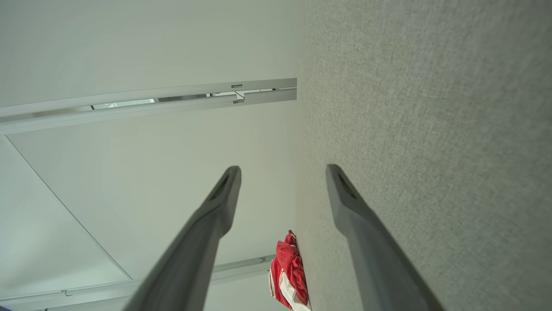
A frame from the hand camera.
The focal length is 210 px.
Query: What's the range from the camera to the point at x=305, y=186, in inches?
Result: 16.5 in.
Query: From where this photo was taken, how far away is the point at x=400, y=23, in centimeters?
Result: Roughly 13.4 cm from the viewpoint.
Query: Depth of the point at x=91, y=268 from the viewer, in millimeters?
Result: It's about 979 mm away.
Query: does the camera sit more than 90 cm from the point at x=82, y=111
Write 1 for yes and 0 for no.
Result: 0
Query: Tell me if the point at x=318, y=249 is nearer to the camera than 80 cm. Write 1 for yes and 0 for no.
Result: 1
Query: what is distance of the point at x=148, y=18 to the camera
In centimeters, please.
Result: The camera is 56.1 cm from the point at x=148, y=18.
